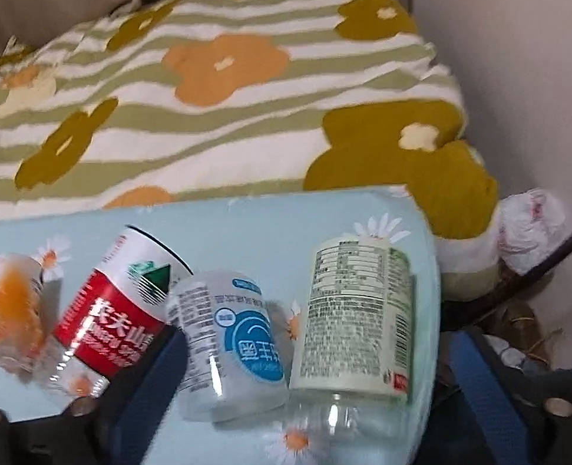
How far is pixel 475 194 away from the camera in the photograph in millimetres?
366

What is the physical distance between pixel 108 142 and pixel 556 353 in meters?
0.938

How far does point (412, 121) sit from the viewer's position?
412 millimetres

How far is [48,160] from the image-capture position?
2.219 feet

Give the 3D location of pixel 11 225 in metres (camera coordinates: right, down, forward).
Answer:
(-0.318, -0.008, 0.329)

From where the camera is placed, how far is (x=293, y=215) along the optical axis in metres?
0.282

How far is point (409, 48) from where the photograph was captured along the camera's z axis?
654 mm

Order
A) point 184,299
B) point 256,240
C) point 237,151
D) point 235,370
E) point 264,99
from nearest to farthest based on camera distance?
point 235,370 < point 184,299 < point 256,240 < point 237,151 < point 264,99

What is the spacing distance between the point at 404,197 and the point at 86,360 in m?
0.260

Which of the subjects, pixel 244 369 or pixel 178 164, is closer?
pixel 244 369

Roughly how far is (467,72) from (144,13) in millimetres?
1049

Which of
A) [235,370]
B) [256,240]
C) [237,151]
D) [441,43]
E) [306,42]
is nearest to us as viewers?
[235,370]

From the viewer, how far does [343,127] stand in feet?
1.448

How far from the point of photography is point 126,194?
1.621 feet

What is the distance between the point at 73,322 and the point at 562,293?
2.316ft

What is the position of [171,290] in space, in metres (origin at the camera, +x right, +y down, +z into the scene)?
(-0.066, 0.033, 0.199)

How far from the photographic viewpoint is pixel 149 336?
0.208 meters

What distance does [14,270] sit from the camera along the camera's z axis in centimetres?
23.0

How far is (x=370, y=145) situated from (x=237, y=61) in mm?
488

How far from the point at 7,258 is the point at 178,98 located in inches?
21.39

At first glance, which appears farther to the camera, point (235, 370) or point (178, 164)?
point (178, 164)

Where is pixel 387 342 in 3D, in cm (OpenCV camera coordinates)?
(4.9, 5.3, 16.5)

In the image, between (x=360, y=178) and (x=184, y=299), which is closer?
(x=184, y=299)
